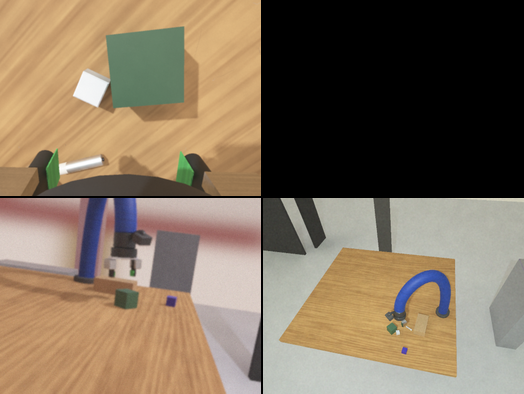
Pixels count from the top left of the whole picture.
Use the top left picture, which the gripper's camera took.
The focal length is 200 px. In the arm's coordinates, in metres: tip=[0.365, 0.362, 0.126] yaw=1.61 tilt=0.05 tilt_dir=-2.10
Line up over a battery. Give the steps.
Battery: at (81, 164)
Going straight down, the gripper lands at: (120, 118)
Offset right in the image ≈ -0.034 m
Offset up in the image ≈ -0.042 m
Image right, in the arm's axes = (cos(yaw), sin(yaw)) = (cos(1.61), sin(1.61)) = (-0.039, 0.999)
Image up, in the arm's axes = (-sin(yaw), cos(yaw)) = (-0.999, -0.039)
Move = offset right × image right + offset up × image up = -0.034 × (-0.039, 0.999) + (-0.042) × (-0.999, -0.039) = (0.043, -0.032) m
New position = tip + move = (0.365, 0.362) + (0.043, -0.032) = (0.408, 0.330) m
Distance to move = √(0.043² + (-0.032)²) = 0.054 m
Already lined up (within 0.02 m)? 0.054 ≥ 0.02, so no
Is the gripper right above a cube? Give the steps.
Cube: at (91, 87)
Going straight down, the gripper lands at: (120, 118)
Offset right in the image ≈ -0.022 m
Offset up in the image ≈ 0.032 m
Image right, in the arm's axes = (cos(yaw), sin(yaw)) = (cos(1.61), sin(1.61)) = (-0.039, 0.999)
Image up, in the arm's axes = (-sin(yaw), cos(yaw)) = (-0.999, -0.039)
Move = offset right × image right + offset up × image up = -0.022 × (-0.039, 0.999) + 0.032 × (-0.999, -0.039) = (-0.031, -0.023) m
New position = tip + move = (0.365, 0.362) + (-0.031, -0.023) = (0.334, 0.339) m
Distance to move = √((-0.031)² + (-0.023)²) = 0.039 m
Lined up (within 0.02 m)? 0.039 ≥ 0.02, so no
